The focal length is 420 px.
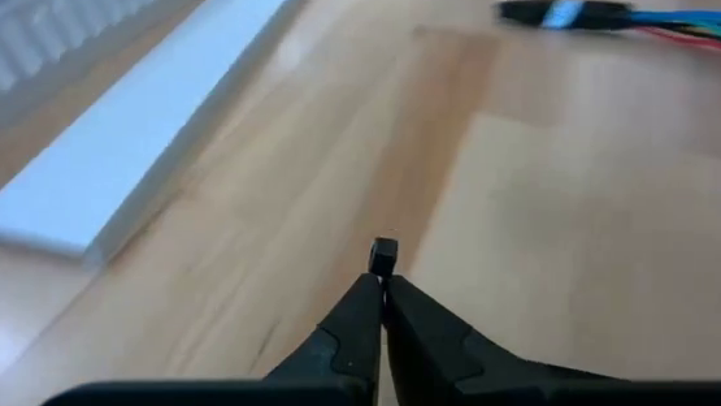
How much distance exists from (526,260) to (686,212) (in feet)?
0.20

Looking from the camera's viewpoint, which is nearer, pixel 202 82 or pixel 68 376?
pixel 68 376

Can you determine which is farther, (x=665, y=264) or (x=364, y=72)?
(x=364, y=72)

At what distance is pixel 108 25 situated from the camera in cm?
23.5

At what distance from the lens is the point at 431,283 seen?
0.13m

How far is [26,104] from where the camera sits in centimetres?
20.1

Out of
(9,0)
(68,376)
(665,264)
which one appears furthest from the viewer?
(9,0)

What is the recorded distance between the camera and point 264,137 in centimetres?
18.2

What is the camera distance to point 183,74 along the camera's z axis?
0.21 meters

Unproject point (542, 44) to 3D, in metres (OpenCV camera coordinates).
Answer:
(0.096, -0.083, 0.228)

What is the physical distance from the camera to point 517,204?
0.499 ft

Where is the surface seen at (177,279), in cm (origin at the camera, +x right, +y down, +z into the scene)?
(-6.0, 2.5, 13.3)

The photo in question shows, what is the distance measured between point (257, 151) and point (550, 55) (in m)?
0.16

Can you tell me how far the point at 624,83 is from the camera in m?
0.20

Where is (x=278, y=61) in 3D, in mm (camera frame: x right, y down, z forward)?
(-44, -75, 224)

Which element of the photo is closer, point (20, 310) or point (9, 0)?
point (20, 310)

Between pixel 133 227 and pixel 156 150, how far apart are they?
0.04 meters

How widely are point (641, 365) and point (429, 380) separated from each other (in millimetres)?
79

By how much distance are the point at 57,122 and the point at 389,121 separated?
15.6cm

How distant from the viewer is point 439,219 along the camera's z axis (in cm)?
14.8

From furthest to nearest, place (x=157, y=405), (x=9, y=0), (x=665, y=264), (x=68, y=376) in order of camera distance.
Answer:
(x=9, y=0) → (x=665, y=264) → (x=68, y=376) → (x=157, y=405)

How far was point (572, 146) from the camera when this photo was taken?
0.17 meters

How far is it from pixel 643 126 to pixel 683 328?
94 millimetres
